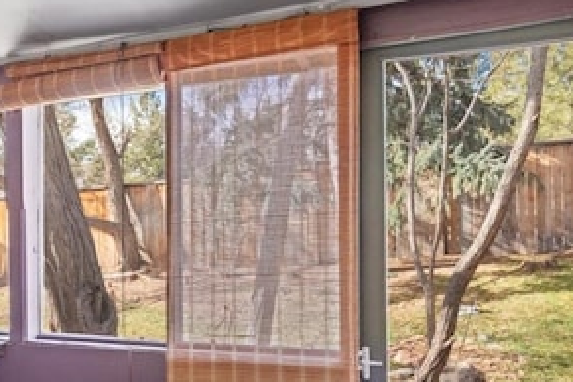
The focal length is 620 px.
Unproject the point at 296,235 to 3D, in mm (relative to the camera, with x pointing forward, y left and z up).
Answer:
(2067, -29, -153)

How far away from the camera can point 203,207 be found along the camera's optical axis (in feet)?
7.20

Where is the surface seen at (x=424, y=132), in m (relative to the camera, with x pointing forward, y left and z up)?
(2.06, -0.44, 0.18)

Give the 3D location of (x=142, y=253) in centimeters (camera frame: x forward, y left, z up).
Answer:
(244, 57, -25)

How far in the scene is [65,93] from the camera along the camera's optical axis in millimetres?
2415

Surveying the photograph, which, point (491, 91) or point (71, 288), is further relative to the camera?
point (71, 288)

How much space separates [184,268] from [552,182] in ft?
4.06

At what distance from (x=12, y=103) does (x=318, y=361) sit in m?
1.59

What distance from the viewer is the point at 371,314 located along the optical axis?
2041 millimetres

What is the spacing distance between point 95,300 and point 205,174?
794 millimetres

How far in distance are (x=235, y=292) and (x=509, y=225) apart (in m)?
0.91

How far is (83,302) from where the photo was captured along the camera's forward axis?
101 inches

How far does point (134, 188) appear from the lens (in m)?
2.48

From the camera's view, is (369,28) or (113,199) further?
(113,199)

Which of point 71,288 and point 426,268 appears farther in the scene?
point 71,288

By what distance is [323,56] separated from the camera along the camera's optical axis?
2078 mm

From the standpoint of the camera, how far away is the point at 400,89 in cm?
210

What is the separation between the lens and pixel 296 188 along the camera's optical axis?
6.82ft

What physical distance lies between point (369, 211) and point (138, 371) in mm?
1075

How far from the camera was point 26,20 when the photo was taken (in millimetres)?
2311

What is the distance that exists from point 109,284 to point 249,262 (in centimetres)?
73
